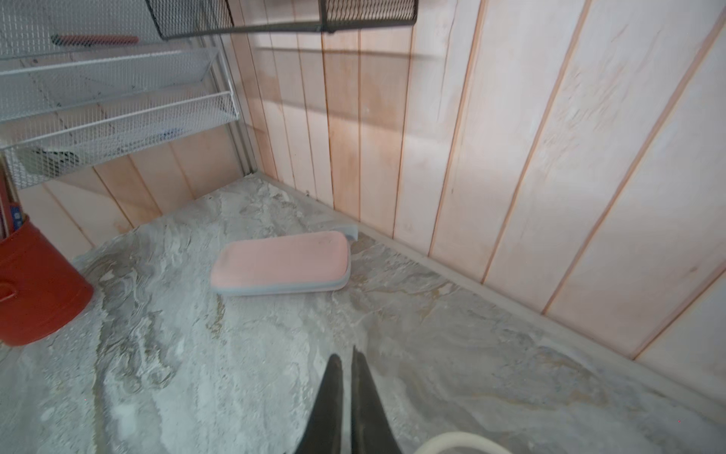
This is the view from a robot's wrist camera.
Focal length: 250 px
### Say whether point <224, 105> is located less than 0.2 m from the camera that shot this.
no

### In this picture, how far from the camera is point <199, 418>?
22.5 cm

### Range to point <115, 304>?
33.0 cm

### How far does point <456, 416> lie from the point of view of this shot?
21.2 cm

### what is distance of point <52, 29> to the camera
34.9 cm

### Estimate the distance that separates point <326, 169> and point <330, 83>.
13.6 cm

